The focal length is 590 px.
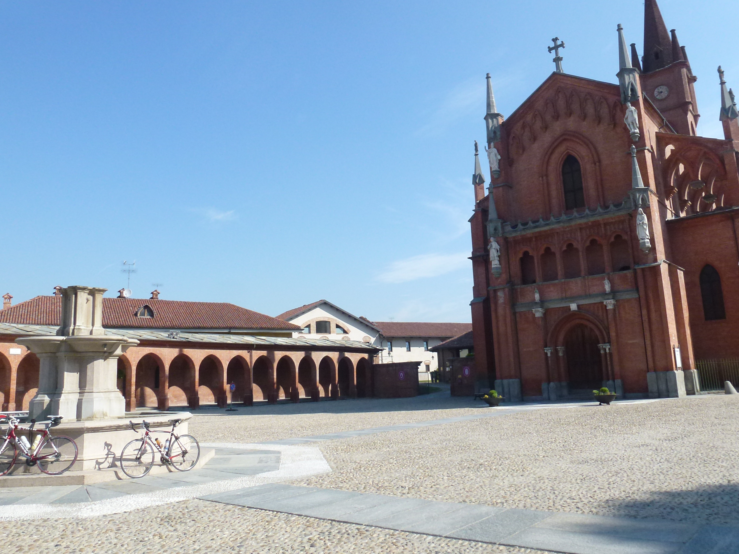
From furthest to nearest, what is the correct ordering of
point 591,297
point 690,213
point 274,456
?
point 690,213, point 591,297, point 274,456

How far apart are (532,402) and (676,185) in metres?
16.1

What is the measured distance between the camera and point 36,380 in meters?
32.1

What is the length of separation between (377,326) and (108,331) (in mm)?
65651

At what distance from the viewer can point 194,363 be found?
122ft

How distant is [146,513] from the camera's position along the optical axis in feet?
24.9

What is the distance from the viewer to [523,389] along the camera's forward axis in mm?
32052

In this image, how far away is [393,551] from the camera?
5680 millimetres

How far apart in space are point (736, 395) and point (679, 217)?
10382 mm

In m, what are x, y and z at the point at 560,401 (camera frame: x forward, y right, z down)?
(30.00, 9.61, 6.27)

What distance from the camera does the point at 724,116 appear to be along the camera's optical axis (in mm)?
33257

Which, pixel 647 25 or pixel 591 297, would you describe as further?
pixel 647 25

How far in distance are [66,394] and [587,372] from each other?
27.0 m

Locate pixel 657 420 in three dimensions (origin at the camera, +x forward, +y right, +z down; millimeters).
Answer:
(17435, 8424, 4205)

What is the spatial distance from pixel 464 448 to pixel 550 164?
2458cm

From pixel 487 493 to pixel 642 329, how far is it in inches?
926

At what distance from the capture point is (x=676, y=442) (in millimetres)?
12653

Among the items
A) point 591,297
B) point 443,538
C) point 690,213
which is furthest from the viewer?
point 690,213

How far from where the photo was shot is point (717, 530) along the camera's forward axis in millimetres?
5911

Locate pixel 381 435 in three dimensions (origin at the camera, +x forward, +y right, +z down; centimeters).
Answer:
(1695, 35, 448)

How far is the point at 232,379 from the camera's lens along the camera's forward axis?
42398 mm

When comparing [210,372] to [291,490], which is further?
[210,372]

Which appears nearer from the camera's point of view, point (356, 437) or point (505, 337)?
point (356, 437)
